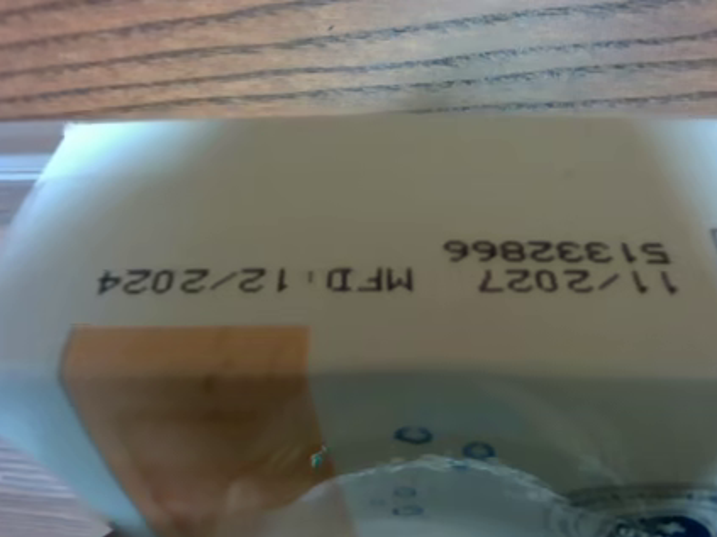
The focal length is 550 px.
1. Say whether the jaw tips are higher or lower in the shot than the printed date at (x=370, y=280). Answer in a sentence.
The jaw tips are lower in the shot.
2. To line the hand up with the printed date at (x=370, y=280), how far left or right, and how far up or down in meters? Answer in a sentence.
Getting the TCP in line with the printed date at (x=370, y=280) takes 0.003 meters to the left and 0.052 meters up.
